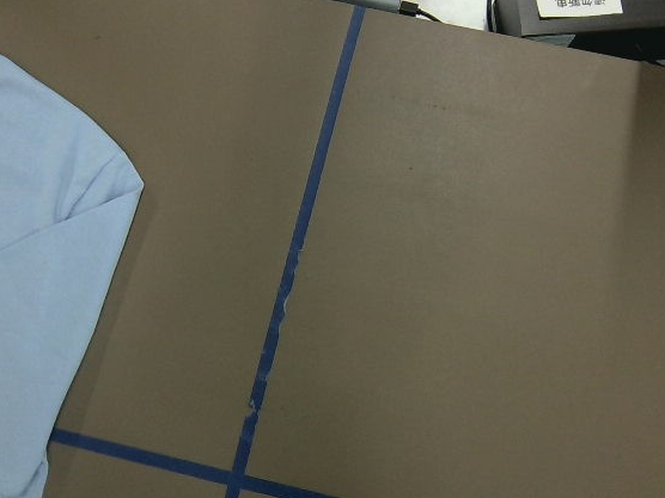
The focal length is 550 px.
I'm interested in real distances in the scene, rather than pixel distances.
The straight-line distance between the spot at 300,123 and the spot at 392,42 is 10.9 centimeters.
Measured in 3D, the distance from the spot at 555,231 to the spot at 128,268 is 34.4 centimeters.
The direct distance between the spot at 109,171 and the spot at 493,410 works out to 36.1 centimeters.
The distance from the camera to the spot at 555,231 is 44.1 centimeters.
